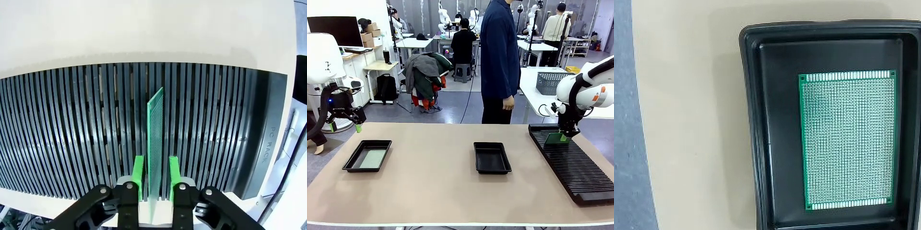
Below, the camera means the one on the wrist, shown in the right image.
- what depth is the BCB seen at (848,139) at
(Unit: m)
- ~0.281 m
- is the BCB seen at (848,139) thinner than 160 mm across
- yep
